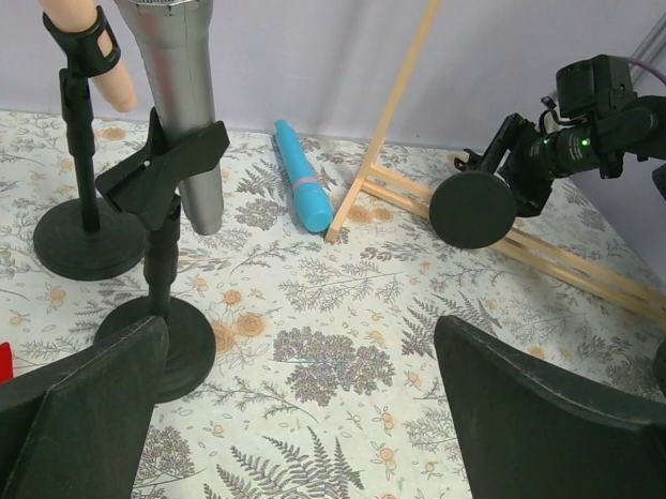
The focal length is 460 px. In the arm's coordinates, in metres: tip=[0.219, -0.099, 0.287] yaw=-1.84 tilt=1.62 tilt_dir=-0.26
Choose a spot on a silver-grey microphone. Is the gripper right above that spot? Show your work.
Silver-grey microphone: pixel (167, 24)
Spot straight below the gripper: below the image
Error right in the image ≈ -0.071 m
Error up in the image ≈ 0.129 m
Image right, in the arm's axes = (cos(yaw), sin(yaw)) = (cos(-1.84), sin(-1.84)) = (-0.266, -0.964)
Image up, in the arm's axes = (-sin(yaw), cos(yaw)) = (0.964, -0.266)
Move = error right · image right + error up · image up = -0.071 · (-0.266, -0.964) + 0.129 · (0.964, -0.266) = (0.143, 0.034) m
Target = tip + move = (0.219, -0.099) + (0.143, 0.034) = (0.362, -0.065) m
Length of the move = √(0.143² + 0.034²) = 0.147 m
Lined up (within 0.02 m)? 0.147 ≥ 0.02, so no
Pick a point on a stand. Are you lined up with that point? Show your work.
Stand: pixel (89, 238)
Spot straight below the gripper: below the image
Error right in the image ≈ -0.164 m
Error up in the image ≈ 0.253 m
Image right, in the arm's axes = (cos(yaw), sin(yaw)) = (cos(-1.84), sin(-1.84)) = (-0.266, -0.964)
Image up, in the arm's axes = (-sin(yaw), cos(yaw)) = (0.964, -0.266)
Move = error right · image right + error up · image up = -0.164 · (-0.266, -0.964) + 0.253 · (0.964, -0.266) = (0.288, 0.091) m
Target = tip + move = (0.219, -0.099) + (0.288, 0.091) = (0.507, -0.008) m
Length of the move = √(0.288² + 0.091²) = 0.302 m
Lined up (within 0.02 m)? 0.302 ≥ 0.02, so no
